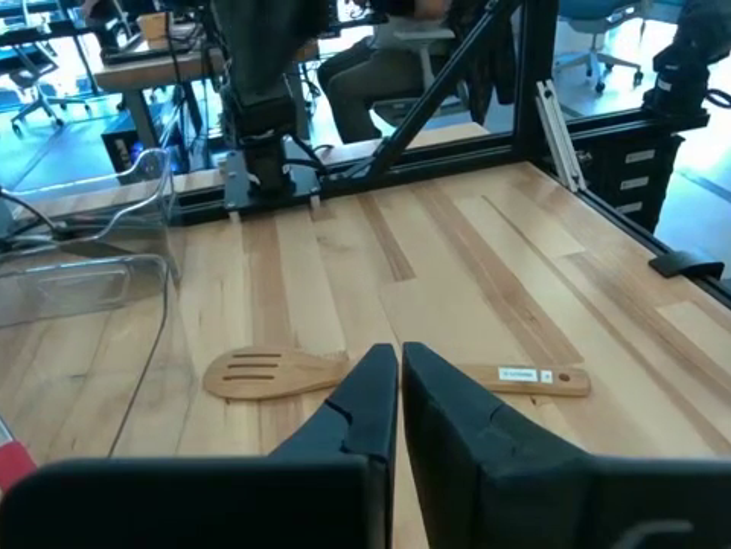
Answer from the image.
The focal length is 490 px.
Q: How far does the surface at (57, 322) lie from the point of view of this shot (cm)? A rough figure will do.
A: 50 cm
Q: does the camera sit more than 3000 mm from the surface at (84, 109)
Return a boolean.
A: True
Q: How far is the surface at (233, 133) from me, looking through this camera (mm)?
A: 602 mm
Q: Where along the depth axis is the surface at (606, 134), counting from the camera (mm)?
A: 698 mm
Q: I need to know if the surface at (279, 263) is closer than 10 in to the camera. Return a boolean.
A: False
